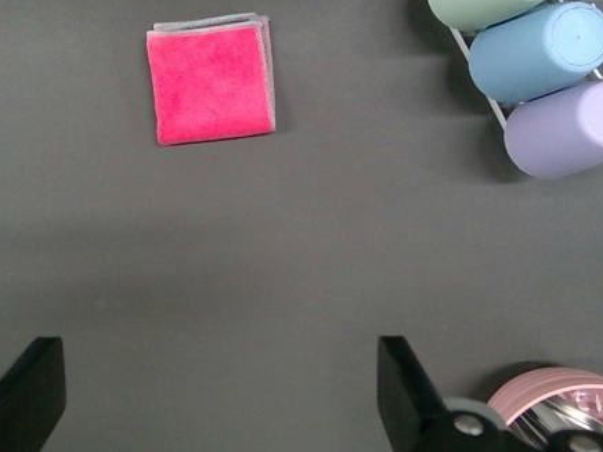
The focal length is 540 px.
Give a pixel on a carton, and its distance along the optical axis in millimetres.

There isn't a carton in this view.

